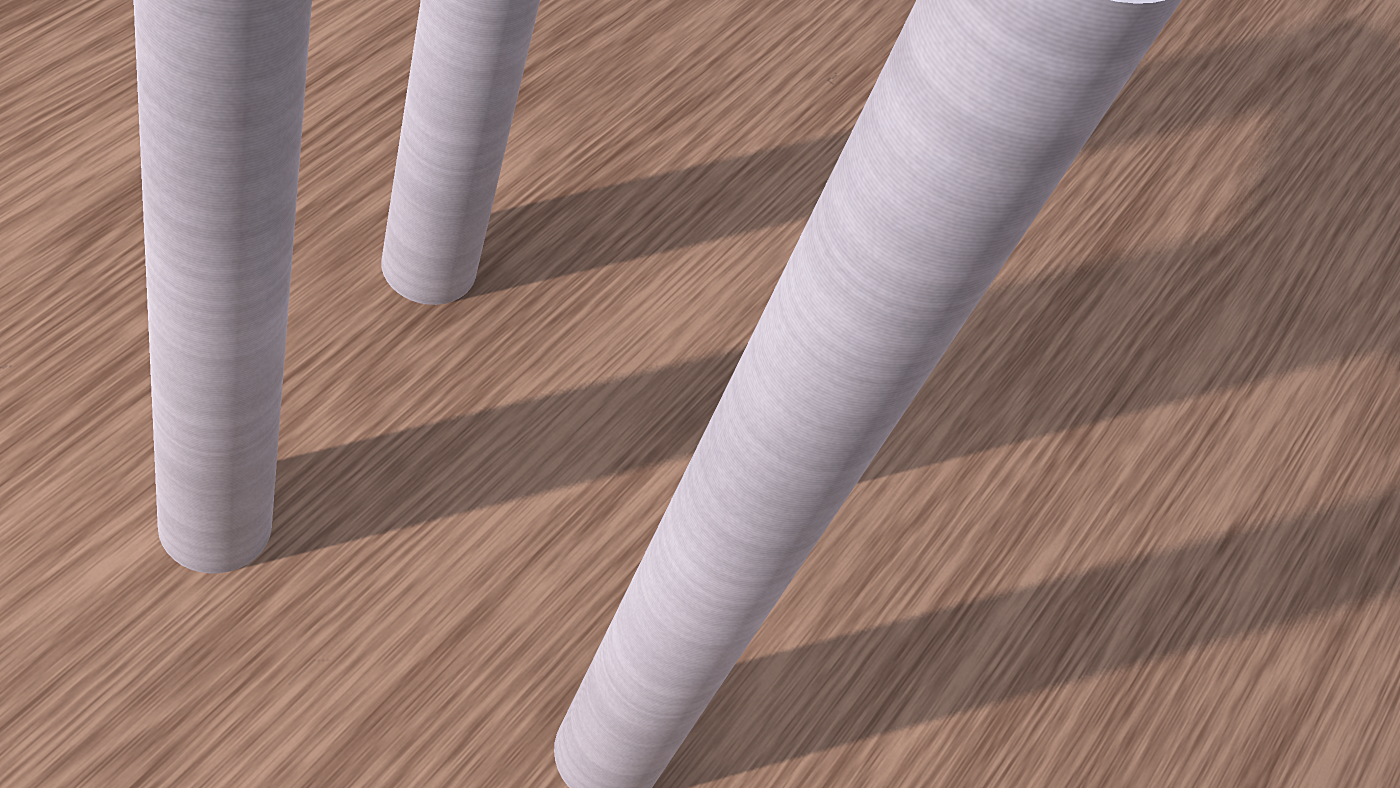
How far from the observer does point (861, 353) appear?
212mm

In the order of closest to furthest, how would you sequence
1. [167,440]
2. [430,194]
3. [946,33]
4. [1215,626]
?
[946,33] → [167,440] → [430,194] → [1215,626]

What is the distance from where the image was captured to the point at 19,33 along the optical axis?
437 millimetres

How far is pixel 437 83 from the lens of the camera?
1.169ft

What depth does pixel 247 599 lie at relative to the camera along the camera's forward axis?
0.36 metres

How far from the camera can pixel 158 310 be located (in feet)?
0.94

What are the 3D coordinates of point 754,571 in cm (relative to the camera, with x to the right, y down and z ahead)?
(0.9, 3.0, 26.3)

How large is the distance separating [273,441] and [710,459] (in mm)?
124

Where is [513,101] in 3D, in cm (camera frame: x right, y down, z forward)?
(-4.4, -6.9, 36.9)

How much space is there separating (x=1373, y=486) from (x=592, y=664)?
0.27 meters

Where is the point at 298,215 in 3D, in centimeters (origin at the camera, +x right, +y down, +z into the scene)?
(-10.9, -4.9, 42.7)

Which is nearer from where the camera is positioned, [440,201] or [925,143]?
[925,143]

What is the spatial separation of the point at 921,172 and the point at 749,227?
28.3 cm

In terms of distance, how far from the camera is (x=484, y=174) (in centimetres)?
38.4

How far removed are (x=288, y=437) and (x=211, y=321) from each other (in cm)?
10.9

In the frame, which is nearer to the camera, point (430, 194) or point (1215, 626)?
point (430, 194)

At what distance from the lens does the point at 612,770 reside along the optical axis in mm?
340

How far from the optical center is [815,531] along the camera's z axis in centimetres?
25.6

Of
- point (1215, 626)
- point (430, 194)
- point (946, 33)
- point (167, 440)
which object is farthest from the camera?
point (1215, 626)

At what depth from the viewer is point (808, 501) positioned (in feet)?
0.80

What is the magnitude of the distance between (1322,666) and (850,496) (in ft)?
0.46

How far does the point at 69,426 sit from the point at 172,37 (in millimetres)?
175
